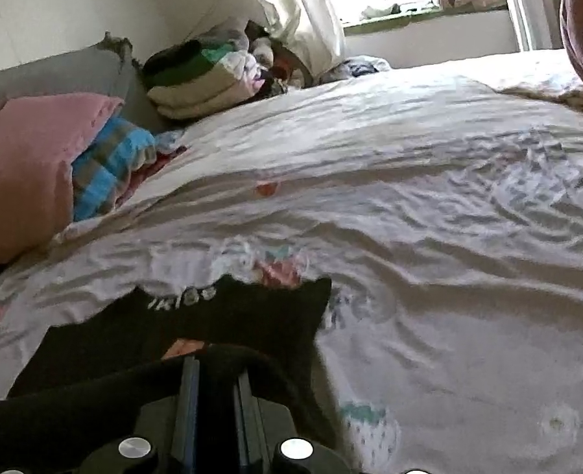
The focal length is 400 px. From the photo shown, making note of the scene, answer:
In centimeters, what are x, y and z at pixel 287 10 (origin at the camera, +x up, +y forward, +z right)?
(153.2, 238.3, 4.1)

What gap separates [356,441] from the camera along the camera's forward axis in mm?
243

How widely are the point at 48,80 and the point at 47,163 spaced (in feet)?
2.566

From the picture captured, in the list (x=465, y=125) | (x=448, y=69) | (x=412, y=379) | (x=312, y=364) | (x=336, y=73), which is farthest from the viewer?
(x=336, y=73)

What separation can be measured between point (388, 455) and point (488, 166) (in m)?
0.483

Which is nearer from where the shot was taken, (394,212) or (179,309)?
(179,309)

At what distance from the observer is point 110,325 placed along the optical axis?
0.474 m

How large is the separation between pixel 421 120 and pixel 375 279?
1.952 feet

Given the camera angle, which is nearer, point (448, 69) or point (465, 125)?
point (465, 125)

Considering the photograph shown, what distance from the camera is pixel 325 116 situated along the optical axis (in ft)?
3.905

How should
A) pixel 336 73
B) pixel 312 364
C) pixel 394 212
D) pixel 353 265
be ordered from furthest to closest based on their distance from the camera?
pixel 336 73 > pixel 394 212 > pixel 353 265 > pixel 312 364

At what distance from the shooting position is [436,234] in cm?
45.9

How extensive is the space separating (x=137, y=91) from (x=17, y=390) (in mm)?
1745

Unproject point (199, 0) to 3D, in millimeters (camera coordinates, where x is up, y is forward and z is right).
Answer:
(1721, 2456, -574)

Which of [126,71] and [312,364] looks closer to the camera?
[312,364]

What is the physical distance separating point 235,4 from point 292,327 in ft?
8.940

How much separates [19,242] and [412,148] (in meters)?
0.874

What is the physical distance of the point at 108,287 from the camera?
58.4cm

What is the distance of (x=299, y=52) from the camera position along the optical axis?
96.48 inches

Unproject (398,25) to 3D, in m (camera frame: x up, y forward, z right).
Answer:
(1.477, 2.453, 0.810)

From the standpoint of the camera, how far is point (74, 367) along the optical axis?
1.309ft

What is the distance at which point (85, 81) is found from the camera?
1486 millimetres

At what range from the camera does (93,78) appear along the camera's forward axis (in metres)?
1.528
